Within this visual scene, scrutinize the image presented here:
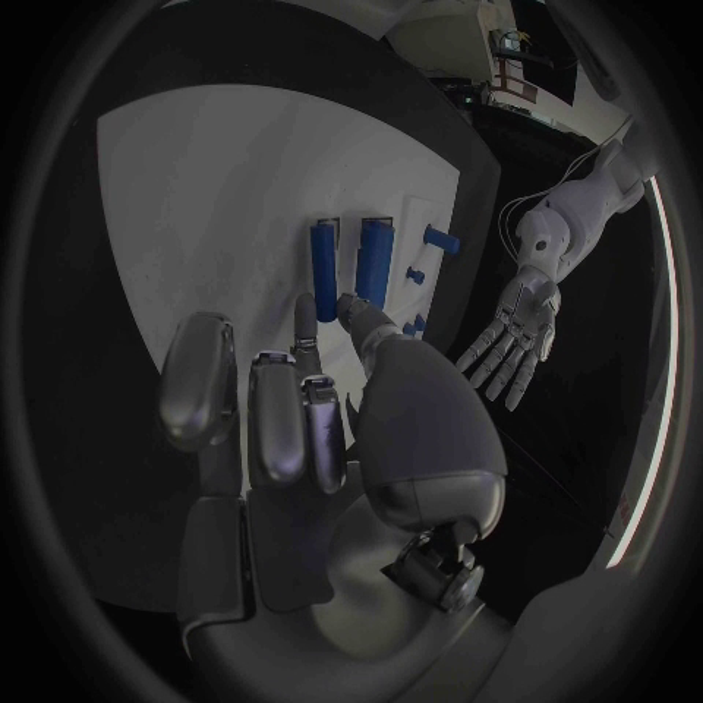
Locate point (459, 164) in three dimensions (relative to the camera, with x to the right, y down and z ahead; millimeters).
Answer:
(194, -257, 250)

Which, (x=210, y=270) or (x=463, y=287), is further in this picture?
(x=463, y=287)

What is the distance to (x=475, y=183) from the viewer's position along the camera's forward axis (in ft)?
1.058

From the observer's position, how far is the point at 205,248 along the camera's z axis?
9.3cm

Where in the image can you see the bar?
(327, 267)

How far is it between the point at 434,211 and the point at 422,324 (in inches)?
5.64

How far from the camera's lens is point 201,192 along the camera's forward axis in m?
0.077

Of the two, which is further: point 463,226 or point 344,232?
point 463,226

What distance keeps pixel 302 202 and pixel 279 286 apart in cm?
5.2

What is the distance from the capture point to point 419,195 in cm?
20.9

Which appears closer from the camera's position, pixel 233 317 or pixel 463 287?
pixel 233 317

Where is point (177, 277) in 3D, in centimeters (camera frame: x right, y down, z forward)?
(-9.8, -3.4, 8.6)

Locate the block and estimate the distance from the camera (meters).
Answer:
(375,257), 0.150 meters

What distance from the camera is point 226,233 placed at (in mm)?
97

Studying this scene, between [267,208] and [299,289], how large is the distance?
56 mm

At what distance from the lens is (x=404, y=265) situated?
24.3 cm

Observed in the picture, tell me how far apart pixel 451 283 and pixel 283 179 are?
1.395 ft

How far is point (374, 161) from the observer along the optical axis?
146mm

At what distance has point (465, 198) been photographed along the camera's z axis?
311 millimetres
